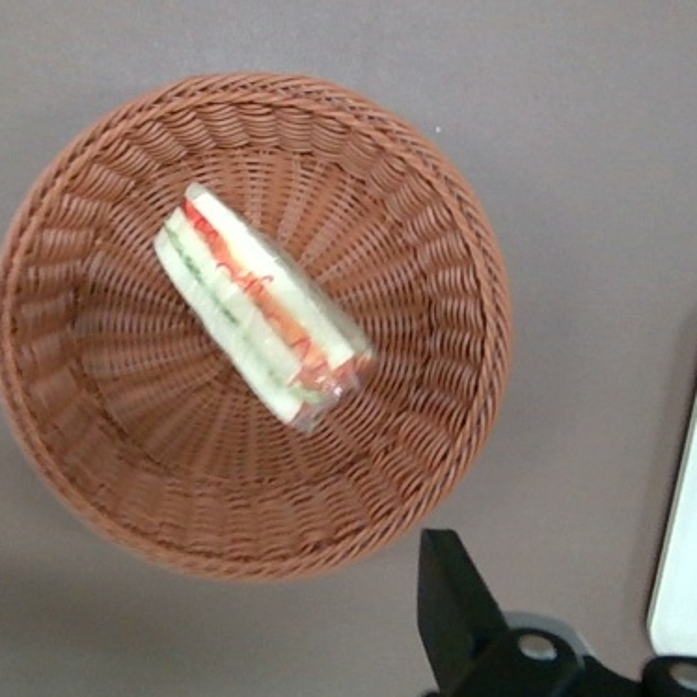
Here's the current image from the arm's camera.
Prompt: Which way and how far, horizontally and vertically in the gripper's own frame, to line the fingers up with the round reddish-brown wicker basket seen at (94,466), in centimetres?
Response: Left: 9.2 cm, down: 9.1 cm.

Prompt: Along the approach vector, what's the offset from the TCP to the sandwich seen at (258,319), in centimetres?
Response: Roughly 19.2 cm.

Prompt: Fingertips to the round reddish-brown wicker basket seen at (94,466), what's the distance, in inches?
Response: Roughly 11.8 in.

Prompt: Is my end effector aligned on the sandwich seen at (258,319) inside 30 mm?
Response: Yep.

